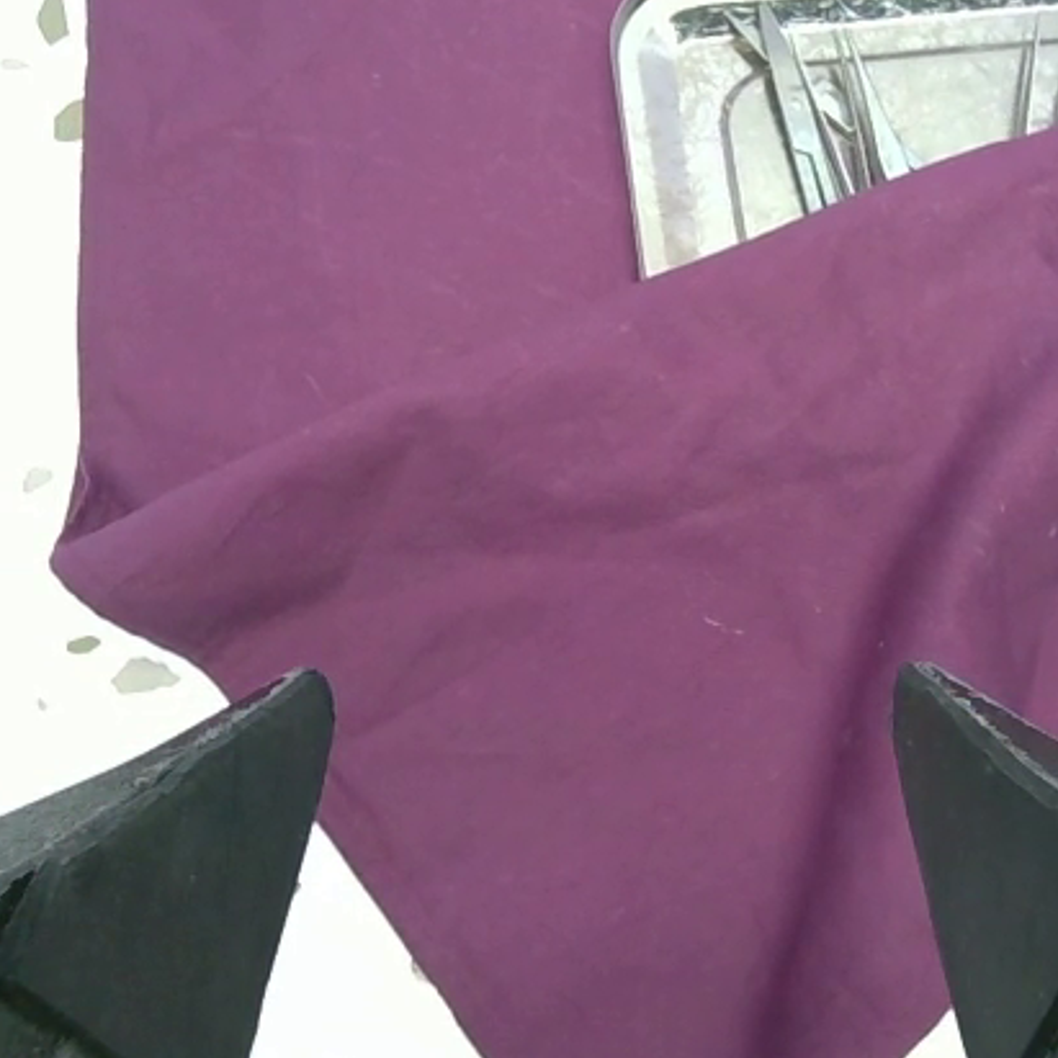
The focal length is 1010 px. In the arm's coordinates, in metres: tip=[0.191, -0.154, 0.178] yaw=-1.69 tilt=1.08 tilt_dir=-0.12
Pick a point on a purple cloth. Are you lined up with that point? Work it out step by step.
Purple cloth: at (1038, 420)
Spot straight below the gripper: (629, 728)
Error right in the image ~ 0.134 m
Error up in the image ~ 0.099 m
Image right, in the arm's axes = (cos(yaw), sin(yaw)) = (cos(-1.69), sin(-1.69)) = (-0.119, -0.993)
Image up, in the arm's axes = (-sin(yaw), cos(yaw)) = (0.993, -0.119)
Move = error right * image right + error up * image up = 0.134 * (-0.119, -0.993) + 0.099 * (0.993, -0.119) = (0.082, -0.145) m
Goal = tip + move = (0.191, -0.154) + (0.082, -0.145) = (0.273, -0.299) m
Length of the move = sqrt(0.082**2 + (-0.145)**2) = 0.167 m
Lined up (within 0.02 m)? 0.167 >= 0.02, so no
